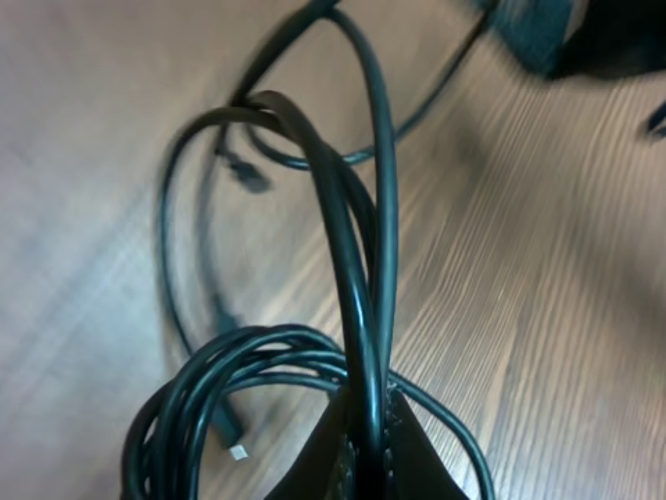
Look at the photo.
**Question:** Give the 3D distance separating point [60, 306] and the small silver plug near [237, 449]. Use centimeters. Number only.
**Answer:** 12.0

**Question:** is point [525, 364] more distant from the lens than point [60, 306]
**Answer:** yes

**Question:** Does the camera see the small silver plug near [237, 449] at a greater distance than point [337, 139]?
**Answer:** no

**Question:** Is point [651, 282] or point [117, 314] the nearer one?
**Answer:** point [117, 314]

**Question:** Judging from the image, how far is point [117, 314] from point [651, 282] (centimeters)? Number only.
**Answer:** 43.5

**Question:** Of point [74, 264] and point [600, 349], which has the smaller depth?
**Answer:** point [74, 264]

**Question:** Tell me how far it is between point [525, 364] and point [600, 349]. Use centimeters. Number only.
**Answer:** 8.0

